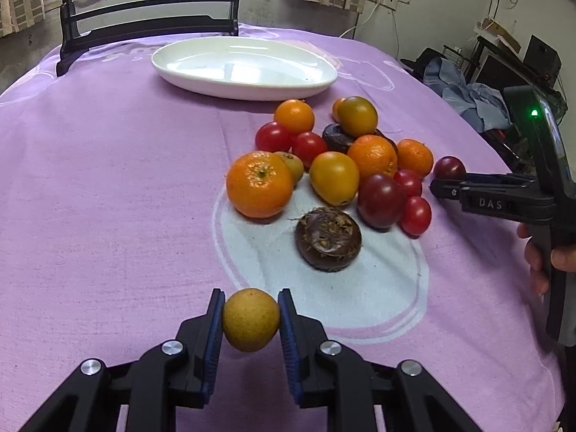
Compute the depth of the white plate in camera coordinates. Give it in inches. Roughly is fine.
13 inches

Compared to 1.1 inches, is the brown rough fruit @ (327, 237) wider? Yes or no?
yes

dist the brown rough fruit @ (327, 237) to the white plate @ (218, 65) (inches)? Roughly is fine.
13 inches

